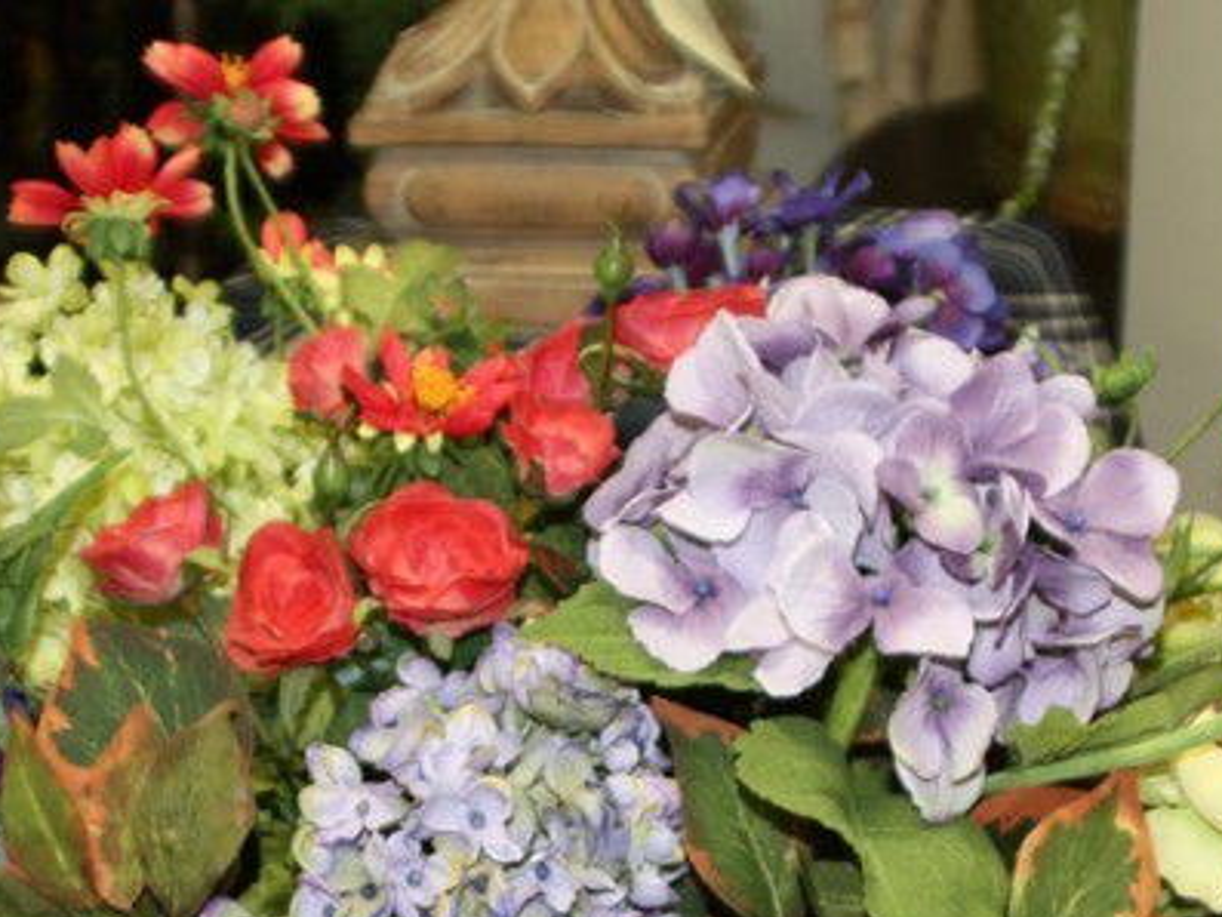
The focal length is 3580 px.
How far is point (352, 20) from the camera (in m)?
2.014
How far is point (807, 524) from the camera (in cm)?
98.3
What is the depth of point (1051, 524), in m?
1.010
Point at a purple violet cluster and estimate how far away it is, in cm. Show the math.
Pixel: (891, 524)
Opposite edges: (632, 444), (1155, 623)
Size in the image = √((1155 − 632)² + (623 − 444)²) = 553 px
Physical size ≈ 15.5 cm
Distance = focal length × physical size ÷ size in the image = 3580 × 15.5 ÷ 553 = 100.3 cm
